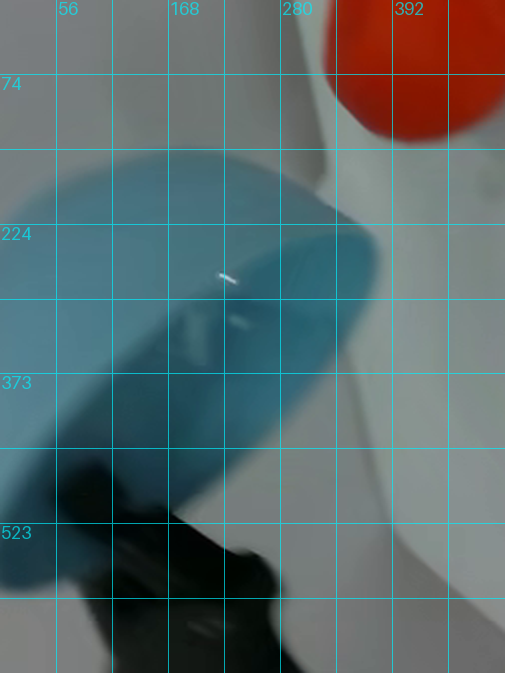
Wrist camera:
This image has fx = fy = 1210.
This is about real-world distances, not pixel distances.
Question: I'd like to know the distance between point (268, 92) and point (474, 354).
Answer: roughly 18.3 centimetres

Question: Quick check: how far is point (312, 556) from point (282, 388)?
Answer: roughly 43.8 centimetres

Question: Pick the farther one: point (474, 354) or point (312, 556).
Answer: point (312, 556)

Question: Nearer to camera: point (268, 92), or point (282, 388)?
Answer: point (282, 388)

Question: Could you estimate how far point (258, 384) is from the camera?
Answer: roughly 46.8 centimetres

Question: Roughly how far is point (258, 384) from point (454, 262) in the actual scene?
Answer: roughly 19.3 centimetres

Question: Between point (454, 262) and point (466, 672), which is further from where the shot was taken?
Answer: point (466, 672)

